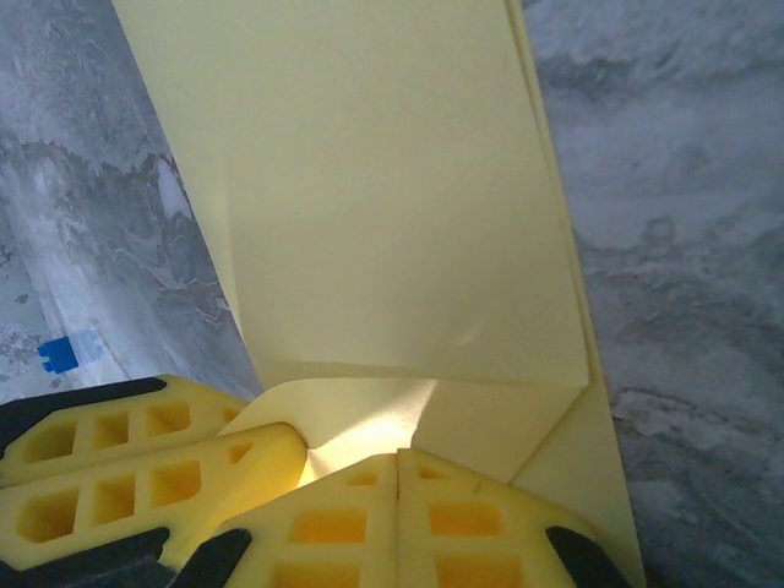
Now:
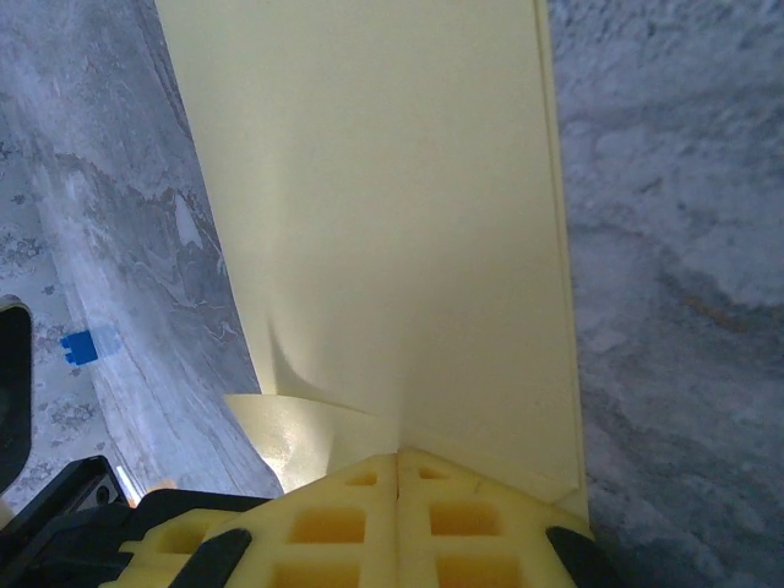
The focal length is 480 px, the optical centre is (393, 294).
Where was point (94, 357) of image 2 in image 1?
[75, 364]
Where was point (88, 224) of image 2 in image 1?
[61, 218]
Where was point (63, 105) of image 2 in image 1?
[26, 86]
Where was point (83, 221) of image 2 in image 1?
[56, 215]
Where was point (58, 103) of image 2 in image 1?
[20, 85]
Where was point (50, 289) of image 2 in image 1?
[24, 298]
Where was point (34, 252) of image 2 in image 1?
[5, 259]
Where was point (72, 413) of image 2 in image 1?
hidden
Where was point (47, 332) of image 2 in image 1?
[22, 343]
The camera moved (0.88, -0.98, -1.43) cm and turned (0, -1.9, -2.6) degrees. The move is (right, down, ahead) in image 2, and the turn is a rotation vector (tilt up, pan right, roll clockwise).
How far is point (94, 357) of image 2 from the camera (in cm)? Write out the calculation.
Same point in image 1: (75, 364)
Lens distortion: small
Corrected for the turn = (75, 364) rotated by (0, 1.9, 2.6) degrees = (95, 349)
Disparity in y = 349 - 357 = -8 px, too small to triangulate
Depth: about 48.4 cm
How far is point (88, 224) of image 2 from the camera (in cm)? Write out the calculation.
Same point in image 1: (61, 218)
Lens distortion: small
Corrected for the turn = (61, 218) rotated by (0, 1.9, 2.6) degrees = (88, 205)
Disparity in y = 205 - 224 = -19 px
Pixels from centre = 205 - 294 = -89 px
Depth = (focal length * move down - pixels from centre * move ahead) / disparity = (480 * (-0.98) - (-89) * (-1.43)) / (-19) = (-470.4 - 127.27) / (-19) = -597.67 / (-19) = 31.5 cm
